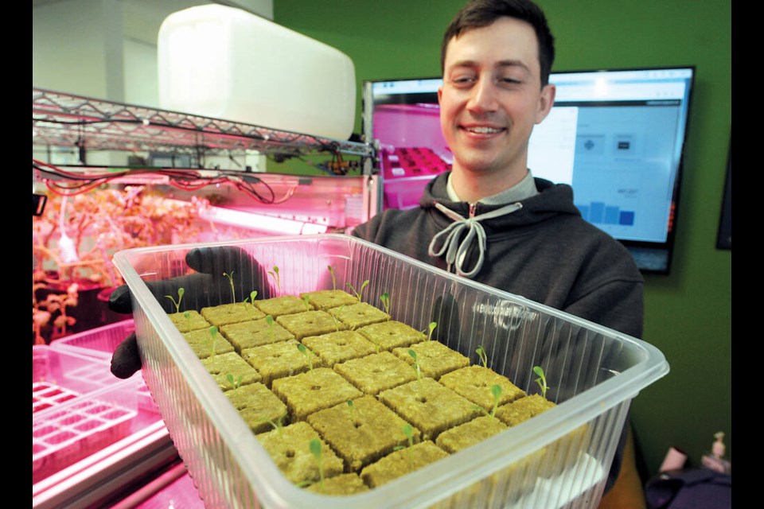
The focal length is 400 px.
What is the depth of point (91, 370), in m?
0.440
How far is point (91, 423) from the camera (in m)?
0.349
